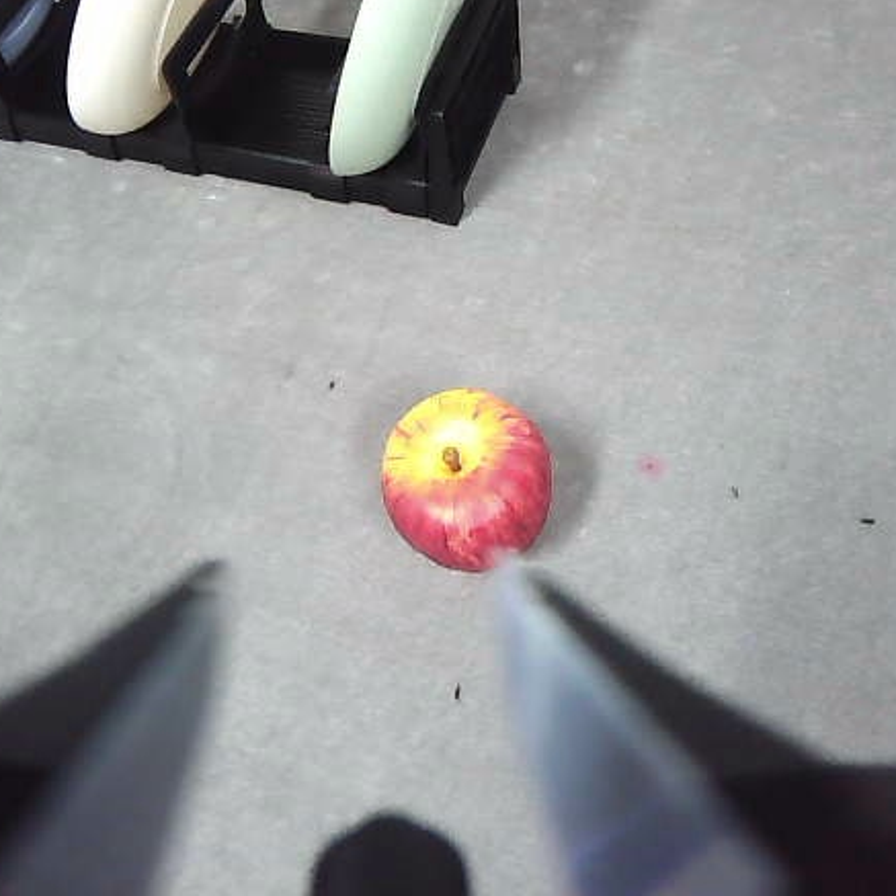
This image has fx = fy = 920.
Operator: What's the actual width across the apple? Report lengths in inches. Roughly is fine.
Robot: 3
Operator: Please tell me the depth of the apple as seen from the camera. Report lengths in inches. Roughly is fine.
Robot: 15
